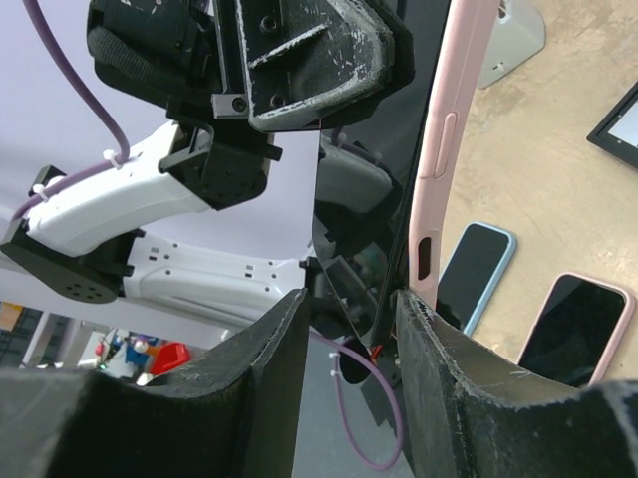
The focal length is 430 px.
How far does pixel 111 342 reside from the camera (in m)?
1.460

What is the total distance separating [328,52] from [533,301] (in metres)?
0.387

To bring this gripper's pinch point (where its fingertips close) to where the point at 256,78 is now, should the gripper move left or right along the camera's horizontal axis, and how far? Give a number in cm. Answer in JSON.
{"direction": "left", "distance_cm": 3.4}

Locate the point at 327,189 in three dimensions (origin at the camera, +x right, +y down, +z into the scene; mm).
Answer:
(4, -22, 194)

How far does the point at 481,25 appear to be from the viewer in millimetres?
94

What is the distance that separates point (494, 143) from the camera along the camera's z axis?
21.91 inches

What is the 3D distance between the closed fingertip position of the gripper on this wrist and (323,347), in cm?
57.4

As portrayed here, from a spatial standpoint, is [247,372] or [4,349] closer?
[247,372]

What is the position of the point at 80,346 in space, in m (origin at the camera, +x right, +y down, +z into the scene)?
(-0.578, 0.261, 1.091)

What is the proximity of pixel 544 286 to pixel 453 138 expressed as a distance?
0.382m

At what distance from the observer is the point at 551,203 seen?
452mm

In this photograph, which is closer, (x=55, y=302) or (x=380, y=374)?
(x=380, y=374)

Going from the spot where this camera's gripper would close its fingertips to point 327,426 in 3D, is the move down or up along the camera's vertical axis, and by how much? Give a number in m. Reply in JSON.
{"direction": "down", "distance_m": 0.245}

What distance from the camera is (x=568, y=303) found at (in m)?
0.388

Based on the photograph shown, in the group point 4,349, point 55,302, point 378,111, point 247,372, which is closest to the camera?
point 247,372

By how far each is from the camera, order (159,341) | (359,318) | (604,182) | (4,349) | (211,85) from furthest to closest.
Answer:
(4,349)
(159,341)
(604,182)
(211,85)
(359,318)

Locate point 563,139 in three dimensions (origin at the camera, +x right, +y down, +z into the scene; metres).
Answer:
(0.278, -0.113, 0.468)

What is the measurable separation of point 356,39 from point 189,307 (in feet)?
2.552

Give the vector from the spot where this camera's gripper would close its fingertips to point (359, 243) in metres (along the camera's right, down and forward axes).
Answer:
(0.005, -0.026, 0.017)

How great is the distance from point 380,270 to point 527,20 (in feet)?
1.790

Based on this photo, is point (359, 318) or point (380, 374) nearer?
point (359, 318)

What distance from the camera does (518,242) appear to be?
0.470 m

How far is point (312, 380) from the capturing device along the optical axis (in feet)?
2.282

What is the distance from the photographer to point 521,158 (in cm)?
50.8

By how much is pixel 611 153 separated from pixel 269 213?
22.16 inches

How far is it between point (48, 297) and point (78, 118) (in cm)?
43.7

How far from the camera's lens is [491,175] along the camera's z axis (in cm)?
54.1
